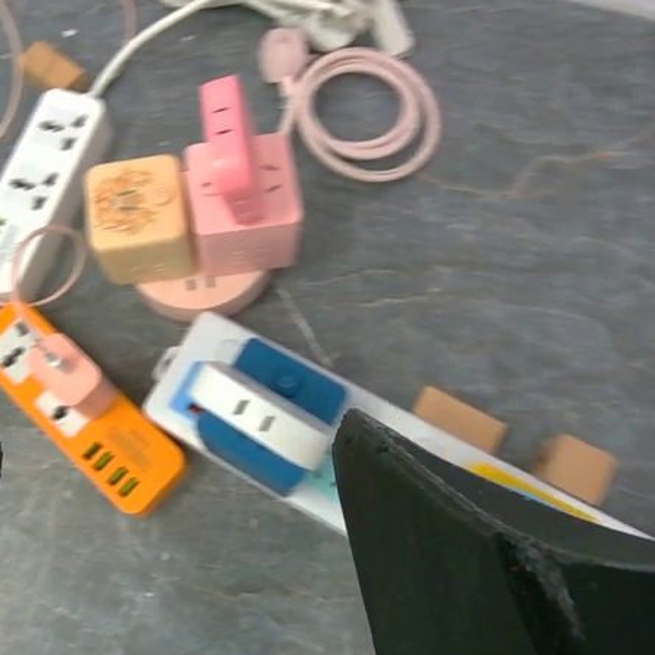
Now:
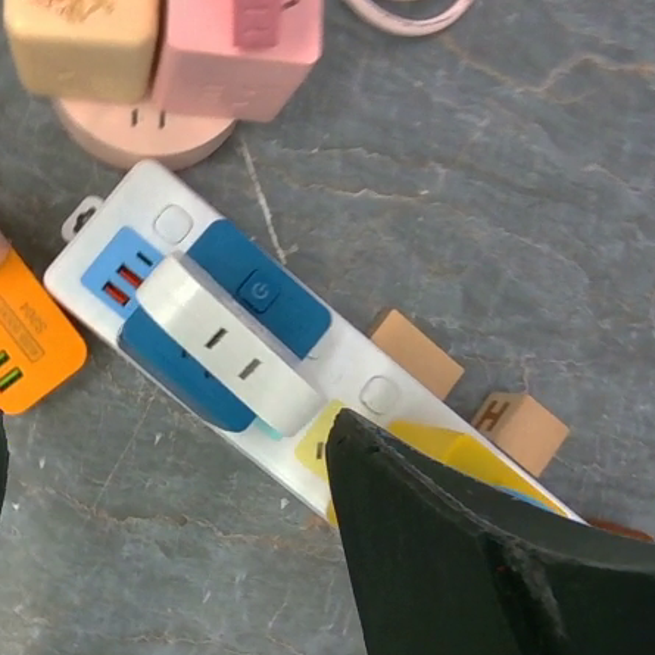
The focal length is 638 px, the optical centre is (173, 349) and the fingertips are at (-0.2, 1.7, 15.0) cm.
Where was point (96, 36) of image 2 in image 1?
[148, 239]
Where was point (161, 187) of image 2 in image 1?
[216, 328]
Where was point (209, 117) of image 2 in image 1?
[243, 272]
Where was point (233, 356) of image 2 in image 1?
[254, 417]
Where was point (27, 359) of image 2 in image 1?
[139, 470]
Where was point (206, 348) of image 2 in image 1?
[236, 415]
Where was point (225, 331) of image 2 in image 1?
[247, 401]
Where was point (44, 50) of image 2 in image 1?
[118, 256]
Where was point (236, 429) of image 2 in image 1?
[292, 489]
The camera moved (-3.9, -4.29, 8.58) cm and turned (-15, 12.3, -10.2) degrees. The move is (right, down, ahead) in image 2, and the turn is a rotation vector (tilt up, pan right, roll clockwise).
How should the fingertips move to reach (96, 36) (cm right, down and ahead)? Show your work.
In image 1: (148, 239)
Lens distortion: small
Corrected for the turn = (148, 239) rotated by (15, -12.3, 10.2) degrees = (38, 32)
Shift in x = 38 - 96 = -58 px
Pixels from centre = 38 - 173 = -135 px
Depth = (focal length · move right - pixels from centre · move ahead) / shift = (638 · (-3.9) - (-135) · 8.58) / (-58) = (-2488.2 - (-1158.3)) / (-58) = -1329.9 / (-58) = 22.9 cm
Right of the camera = (x - centre x) · depth / focal length = (96 - 173) · 22.9 / 638 = -2.8 cm
Down from the camera = (y - centre y) · depth / focal length = (36 - 349) · 22.9 / 638 = -11.2 cm
From the fingertips = (right, down, depth) - fingertips = (-2.8, -11.2, 22.9) - (-0.2, 1.7, 15.0) = (-2.6, -12.9, 7.9) cm
Between the fingers? no
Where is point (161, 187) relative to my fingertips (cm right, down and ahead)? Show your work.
In image 1: (216, 328)
Lens distortion: small
Corrected for the turn = (216, 328) rotated by (15, -12.3, 10.2) degrees = (96, 151)
Shift in x = 96 - 161 = -65 px
Pixels from centre = 96 - 173 = -77 px
Depth = (focal length · move right - pixels from centre · move ahead) / shift = (638 · (-3.9) - (-77) · 8.58) / (-65) = (-2488.2 - (-660.66)) / (-65) = -1827.54 / (-65) = 28.1 cm
Right of the camera = (x - centre x) · depth / focal length = (161 - 173) · 28.1 / 638 = -0.5 cm
Down from the camera = (y - centre y) · depth / focal length = (187 - 349) · 28.1 / 638 = -7.1 cm
From the fingertips = (right, down, depth) - fingertips = (-0.5, -7.1, 28.1) - (-0.2, 1.7, 15.0) = (-0.3, -8.8, 13.1) cm
Between the fingers? no
